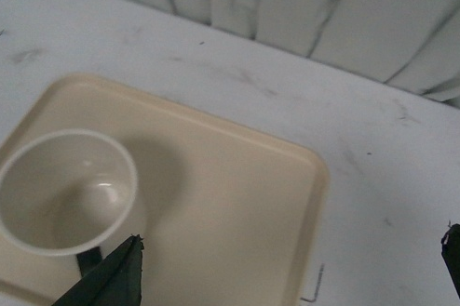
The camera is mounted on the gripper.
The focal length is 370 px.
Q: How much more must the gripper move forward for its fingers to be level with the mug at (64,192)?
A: approximately 19.1 cm
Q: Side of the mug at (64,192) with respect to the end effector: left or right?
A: left
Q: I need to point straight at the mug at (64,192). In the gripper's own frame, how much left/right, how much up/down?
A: left by 17.2 cm, down by 12.4 cm
